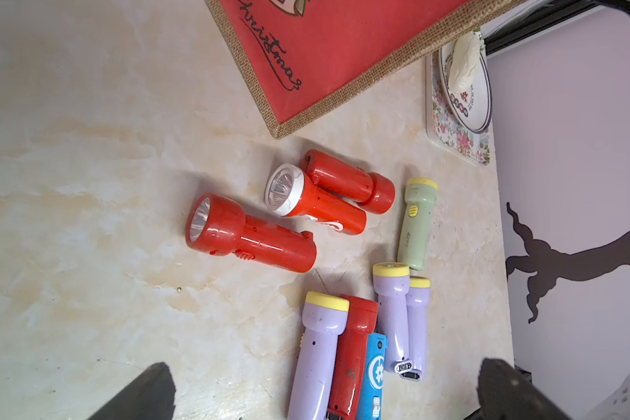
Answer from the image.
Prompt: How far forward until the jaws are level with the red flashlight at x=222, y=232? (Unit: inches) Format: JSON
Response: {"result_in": 5.9}

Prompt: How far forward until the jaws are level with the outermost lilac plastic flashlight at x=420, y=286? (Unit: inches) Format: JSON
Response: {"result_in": 10.4}

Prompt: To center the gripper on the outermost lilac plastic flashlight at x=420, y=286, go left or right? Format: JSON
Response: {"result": "right"}

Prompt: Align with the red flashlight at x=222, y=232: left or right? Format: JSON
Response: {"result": "left"}

